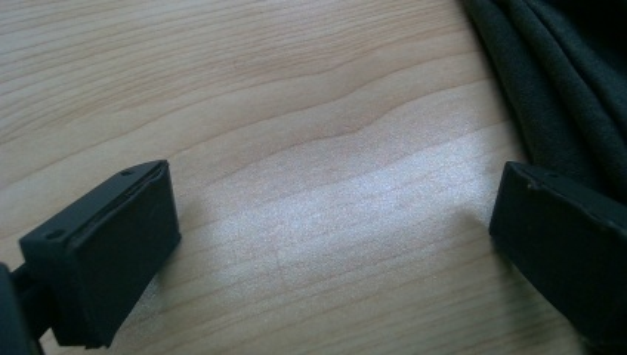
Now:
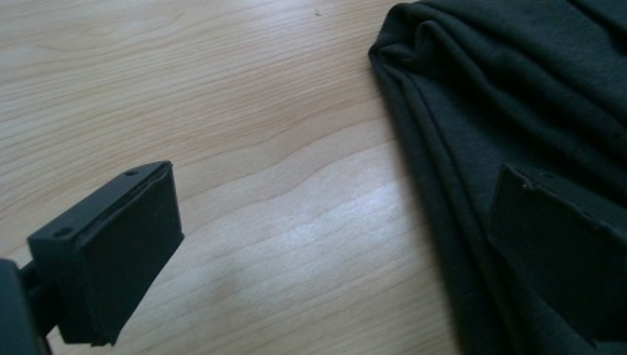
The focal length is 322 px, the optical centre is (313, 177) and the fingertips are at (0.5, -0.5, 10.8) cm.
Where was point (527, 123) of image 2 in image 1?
out of view
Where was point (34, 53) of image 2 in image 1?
out of view
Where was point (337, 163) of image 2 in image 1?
[419, 101]
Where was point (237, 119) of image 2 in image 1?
[295, 43]
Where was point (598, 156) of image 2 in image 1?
out of view
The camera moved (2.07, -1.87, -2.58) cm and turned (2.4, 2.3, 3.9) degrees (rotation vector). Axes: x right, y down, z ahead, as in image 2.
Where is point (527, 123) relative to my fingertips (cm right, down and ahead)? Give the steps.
Match in image 1: out of view, so can't triangulate
Depth ≈ 12.8 cm
Right of the camera = (x - centre x) × depth / focal length = (527 - 313) × 12.8 / 322 = 8.5 cm
Down from the camera = (y - centre y) × depth / focal length = (123 - 177) × 12.8 / 322 = -2.1 cm
Offset = (right, down, depth) - fingertips = (8.5, -2.1, 12.8) - (0.5, -0.5, 10.8) = (8.0, -1.6, 2.0) cm
Between the fingers? no
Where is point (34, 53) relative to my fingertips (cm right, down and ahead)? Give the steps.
Match in image 1: out of view, so can't triangulate
Depth ≈ 16.8 cm
Right of the camera = (x - centre x) × depth / focal length = (34 - 313) × 16.8 / 322 = -14.6 cm
Down from the camera = (y - centre y) × depth / focal length = (53 - 177) × 16.8 / 322 = -6.5 cm
Offset = (right, down, depth) - fingertips = (-14.6, -6.5, 16.8) - (0.5, -0.5, 10.8) = (-15.1, -6.0, 6.0) cm
Between the fingers? no
